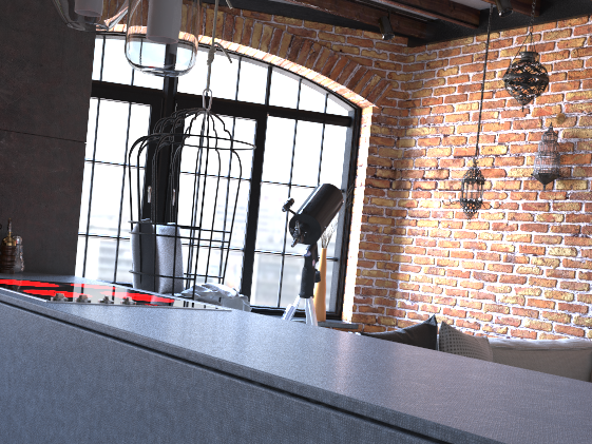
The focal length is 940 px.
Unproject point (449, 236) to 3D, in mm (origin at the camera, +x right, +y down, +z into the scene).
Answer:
(1051, 104, 6445)

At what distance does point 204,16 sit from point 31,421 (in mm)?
4825

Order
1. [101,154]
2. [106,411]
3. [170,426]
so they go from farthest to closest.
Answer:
[101,154] → [106,411] → [170,426]

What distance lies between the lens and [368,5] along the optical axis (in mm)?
6474

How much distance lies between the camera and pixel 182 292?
496cm

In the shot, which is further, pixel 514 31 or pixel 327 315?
pixel 327 315

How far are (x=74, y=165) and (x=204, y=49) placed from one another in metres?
3.45

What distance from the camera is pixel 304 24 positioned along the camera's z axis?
675 cm

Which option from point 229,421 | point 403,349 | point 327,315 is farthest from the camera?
point 327,315

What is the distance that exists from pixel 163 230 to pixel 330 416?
4084 millimetres

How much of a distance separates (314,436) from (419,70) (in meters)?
5.90

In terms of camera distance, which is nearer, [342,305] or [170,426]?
[170,426]

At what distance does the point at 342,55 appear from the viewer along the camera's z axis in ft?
22.4

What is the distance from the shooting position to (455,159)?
6473 millimetres

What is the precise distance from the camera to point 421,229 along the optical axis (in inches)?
263

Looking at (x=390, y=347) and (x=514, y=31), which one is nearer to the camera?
(x=390, y=347)

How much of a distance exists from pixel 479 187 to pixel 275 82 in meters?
39.4

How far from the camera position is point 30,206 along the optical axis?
3408 mm

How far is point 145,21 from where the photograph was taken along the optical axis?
2487mm

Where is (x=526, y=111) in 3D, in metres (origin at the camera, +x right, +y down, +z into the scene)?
(1.46, -0.70, 6.00)

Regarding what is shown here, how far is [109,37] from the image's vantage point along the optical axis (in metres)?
6.62

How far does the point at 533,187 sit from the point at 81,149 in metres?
3.29

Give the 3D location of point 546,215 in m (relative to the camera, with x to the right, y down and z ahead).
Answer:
(1.54, -0.04, 5.78)
